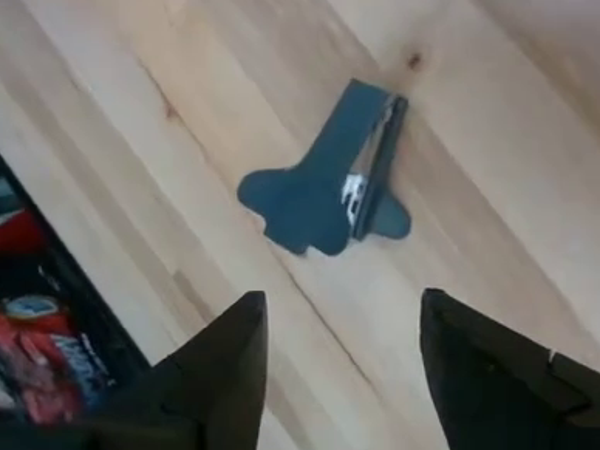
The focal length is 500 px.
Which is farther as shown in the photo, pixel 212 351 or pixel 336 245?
pixel 336 245

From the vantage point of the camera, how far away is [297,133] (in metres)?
0.181

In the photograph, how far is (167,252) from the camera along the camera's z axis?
27.2 centimetres

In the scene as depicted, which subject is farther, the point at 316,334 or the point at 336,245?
the point at 316,334

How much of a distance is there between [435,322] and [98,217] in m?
0.259

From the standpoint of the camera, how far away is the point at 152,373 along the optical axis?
0.230 ft

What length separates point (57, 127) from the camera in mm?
294

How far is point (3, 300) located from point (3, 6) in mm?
506

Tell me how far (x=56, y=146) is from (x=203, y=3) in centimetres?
16.4

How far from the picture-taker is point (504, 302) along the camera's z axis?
0.155 meters

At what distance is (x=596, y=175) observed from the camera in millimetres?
125

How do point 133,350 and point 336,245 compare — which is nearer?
point 336,245

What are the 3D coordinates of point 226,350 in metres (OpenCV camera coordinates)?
(-0.011, 0.019, 0.077)

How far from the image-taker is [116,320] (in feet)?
1.154

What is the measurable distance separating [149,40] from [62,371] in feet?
1.712

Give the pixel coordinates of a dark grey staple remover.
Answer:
(333, 189)

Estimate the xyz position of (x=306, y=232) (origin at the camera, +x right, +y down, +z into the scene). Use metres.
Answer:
(0.002, 0.002, 0.135)

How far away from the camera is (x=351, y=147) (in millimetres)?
136
